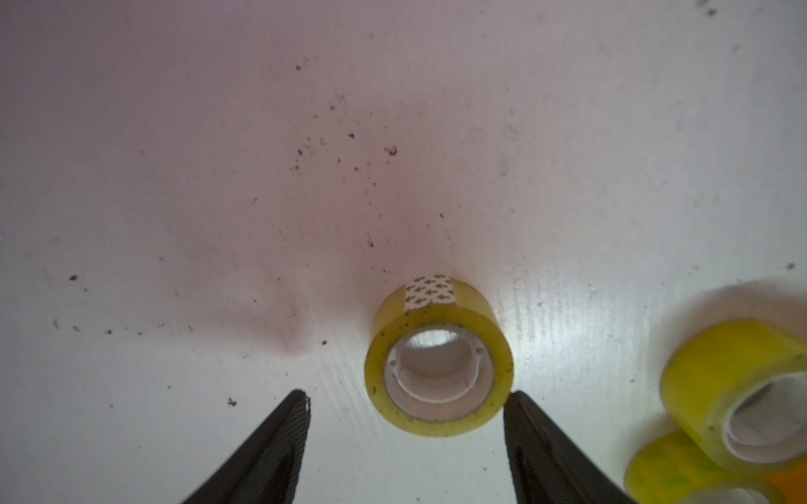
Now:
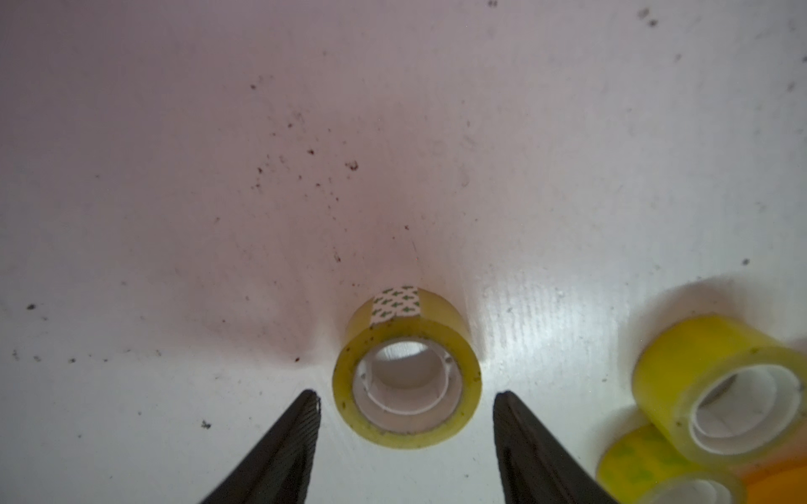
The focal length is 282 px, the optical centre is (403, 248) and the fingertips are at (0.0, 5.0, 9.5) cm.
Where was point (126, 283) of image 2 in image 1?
[163, 259]
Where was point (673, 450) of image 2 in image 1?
[705, 455]
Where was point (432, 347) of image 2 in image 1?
[464, 336]
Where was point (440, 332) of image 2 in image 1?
[475, 320]
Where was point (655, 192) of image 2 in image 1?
[699, 190]
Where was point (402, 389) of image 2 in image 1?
[428, 378]
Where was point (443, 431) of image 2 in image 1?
[471, 421]
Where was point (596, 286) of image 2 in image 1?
[631, 284]
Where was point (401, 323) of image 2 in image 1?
[437, 310]
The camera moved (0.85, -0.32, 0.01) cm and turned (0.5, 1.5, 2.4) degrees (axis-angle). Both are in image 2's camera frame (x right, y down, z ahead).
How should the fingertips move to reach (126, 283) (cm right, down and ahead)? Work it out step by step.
Same point in image 1: (163, 259)
Lens distortion: small
Corrected for the turn = (163, 259) rotated by (-0.5, -1.5, -2.4) degrees = (151, 272)
Parallax in x = 151 - 126 = 25 px
Pixels from centre = 151 - 403 = -252 px
Depth = (focal length * move right - pixels from centre * move ahead) / parallax = (282 * 0.85 - (-252) * 0.01) / 25 = (239.7 - (-2.52)) / 25 = 242.22 / 25 = 9.7 cm
Right of the camera = (x - centre x) * depth / focal length = (126 - 403) * 9.7 / 282 = -9.5 cm
Down from the camera = (y - centre y) * depth / focal length = (283 - 248) * 9.7 / 282 = 1.2 cm
Offset = (right, down, depth) - fingertips = (-9.5, 1.2, 9.7) - (0.0, 5.0, 9.5) = (-9.5, -3.8, 0.2) cm
Between the fingers? no
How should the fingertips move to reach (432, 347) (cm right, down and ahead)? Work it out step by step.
Same point in image 1: (464, 336)
Lens distortion: small
Corrected for the turn = (464, 336) rotated by (-0.5, -1.5, -2.4) degrees = (460, 336)
Parallax in x = 460 - 432 = 28 px
Pixels from centre = 460 - 403 = 57 px
Depth = (focal length * move right - pixels from centre * move ahead) / parallax = (282 * 0.85 - 57 * 0.01) / 28 = (239.7 - 0.57) / 28 = 239.13 / 28 = 8.5 cm
Right of the camera: about 0.9 cm
Down from the camera: about 2.8 cm
Offset = (right, down, depth) - fingertips = (0.9, 2.8, 8.5) - (0.0, 5.0, 9.5) = (0.9, -2.2, -1.0) cm
Between the fingers? no
